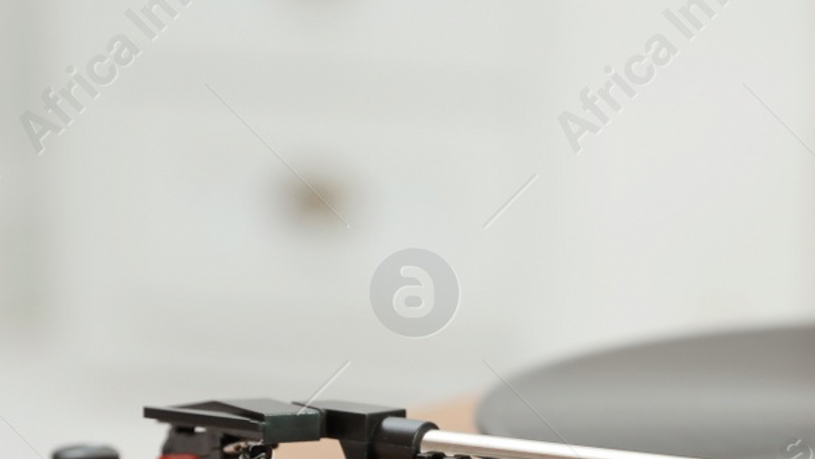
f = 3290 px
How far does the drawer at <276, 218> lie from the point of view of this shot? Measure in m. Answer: 2.22 metres
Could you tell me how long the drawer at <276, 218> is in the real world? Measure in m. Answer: 0.32 metres
